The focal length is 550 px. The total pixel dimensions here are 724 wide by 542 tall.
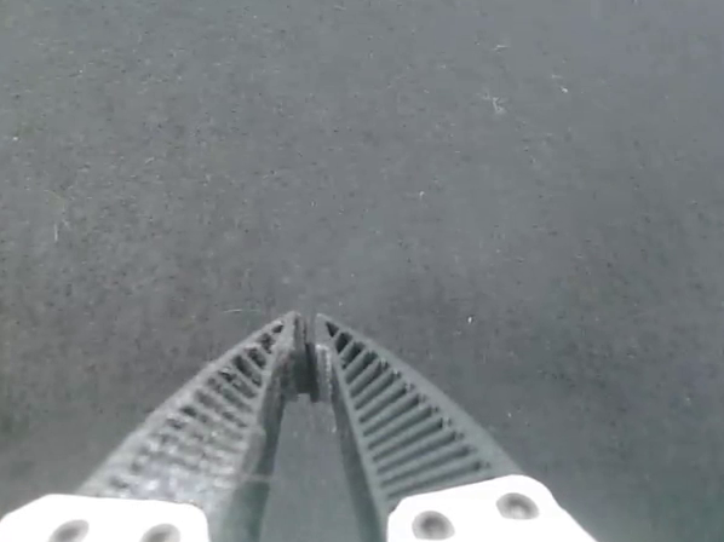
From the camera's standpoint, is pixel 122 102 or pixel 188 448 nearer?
pixel 188 448

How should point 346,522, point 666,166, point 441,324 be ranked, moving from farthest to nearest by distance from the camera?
point 666,166 > point 441,324 > point 346,522

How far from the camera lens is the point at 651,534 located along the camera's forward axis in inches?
6.34

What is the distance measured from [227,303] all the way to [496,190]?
0.340 feet

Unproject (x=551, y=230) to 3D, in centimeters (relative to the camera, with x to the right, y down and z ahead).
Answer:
(6.7, -1.4, 19.5)

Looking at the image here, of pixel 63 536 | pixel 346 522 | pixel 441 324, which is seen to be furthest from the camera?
pixel 441 324

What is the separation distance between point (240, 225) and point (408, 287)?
0.063 meters

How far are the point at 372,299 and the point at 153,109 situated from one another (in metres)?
0.113

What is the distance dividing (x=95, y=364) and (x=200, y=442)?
4.07 inches

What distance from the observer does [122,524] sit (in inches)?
2.84

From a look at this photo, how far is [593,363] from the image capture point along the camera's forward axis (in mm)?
178

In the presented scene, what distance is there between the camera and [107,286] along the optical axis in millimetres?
184

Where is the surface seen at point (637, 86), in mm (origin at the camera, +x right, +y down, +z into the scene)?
(108, -73, 217)

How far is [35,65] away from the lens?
0.216m

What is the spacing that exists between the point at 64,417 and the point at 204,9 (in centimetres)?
16.7

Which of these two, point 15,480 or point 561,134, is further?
point 561,134

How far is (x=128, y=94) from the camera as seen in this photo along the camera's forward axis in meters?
0.211

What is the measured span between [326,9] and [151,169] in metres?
0.100

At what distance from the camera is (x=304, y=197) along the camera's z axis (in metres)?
0.197

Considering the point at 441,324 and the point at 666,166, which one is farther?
the point at 666,166

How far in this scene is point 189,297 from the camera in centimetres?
18.3

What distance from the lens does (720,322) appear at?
0.184 metres

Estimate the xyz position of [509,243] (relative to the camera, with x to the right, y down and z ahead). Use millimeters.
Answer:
(51, -10, 193)
